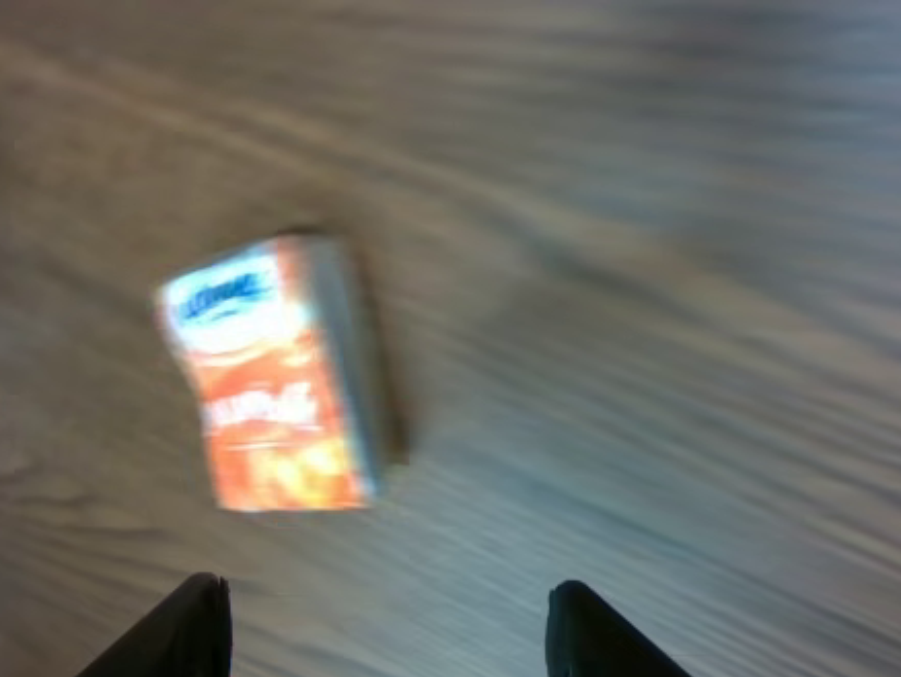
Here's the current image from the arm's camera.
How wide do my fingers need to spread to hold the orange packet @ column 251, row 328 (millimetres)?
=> 45 mm.
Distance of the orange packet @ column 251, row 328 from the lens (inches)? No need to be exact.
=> 7 in.
